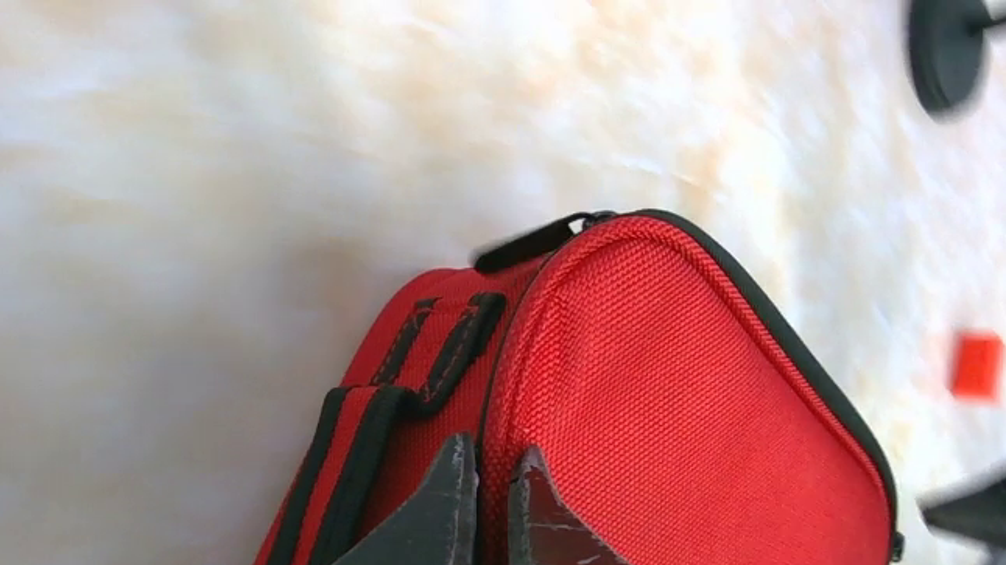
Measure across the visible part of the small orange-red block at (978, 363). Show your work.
Physical span ~ 5.5 cm
Endpoints: (973, 397), (984, 331)
Apparent span = sqrt((984 - 973)**2 + (397 - 331)**2) = 67 px
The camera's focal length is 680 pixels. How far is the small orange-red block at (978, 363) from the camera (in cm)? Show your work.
Distance from the camera = focal length * physical span / apparent span = 680 * 5.5 / 67 = 55.8 cm
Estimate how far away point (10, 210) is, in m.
0.166
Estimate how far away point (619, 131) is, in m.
0.294
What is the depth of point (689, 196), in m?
0.326
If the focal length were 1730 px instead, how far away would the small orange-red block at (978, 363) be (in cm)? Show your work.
Distance from the camera = focal length * physical span / apparent span = 1730 * 5.5 / 67 = 142.0 cm
